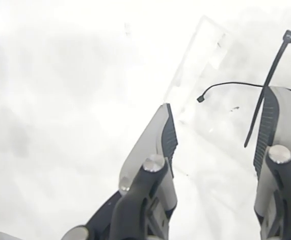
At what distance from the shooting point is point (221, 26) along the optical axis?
0.143 m

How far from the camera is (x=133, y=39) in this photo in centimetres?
18.9

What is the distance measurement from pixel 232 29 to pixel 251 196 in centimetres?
13.2

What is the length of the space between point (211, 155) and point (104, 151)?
0.116 meters

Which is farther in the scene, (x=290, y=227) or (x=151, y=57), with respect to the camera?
(x=151, y=57)

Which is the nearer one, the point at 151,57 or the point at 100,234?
the point at 100,234

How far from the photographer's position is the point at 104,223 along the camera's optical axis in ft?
0.282

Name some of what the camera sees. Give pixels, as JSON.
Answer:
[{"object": "straight zip tie", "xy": [279, 58]}, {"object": "thin curved zip tie", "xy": [233, 84]}, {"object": "clear tray", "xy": [202, 55]}]

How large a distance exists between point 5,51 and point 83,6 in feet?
0.386

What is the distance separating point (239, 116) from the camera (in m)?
0.157

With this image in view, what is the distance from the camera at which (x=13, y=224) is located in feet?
1.366

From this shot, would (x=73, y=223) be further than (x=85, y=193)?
Yes

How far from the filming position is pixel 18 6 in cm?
25.1

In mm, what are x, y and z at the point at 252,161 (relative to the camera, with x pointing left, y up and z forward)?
(-82, -33, 161)

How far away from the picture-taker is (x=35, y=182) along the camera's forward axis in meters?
0.344

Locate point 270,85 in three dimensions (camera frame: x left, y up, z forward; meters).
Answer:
(-0.084, 0.023, 0.136)

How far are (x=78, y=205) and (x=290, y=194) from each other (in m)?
0.283

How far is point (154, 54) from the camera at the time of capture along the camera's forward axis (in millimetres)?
182
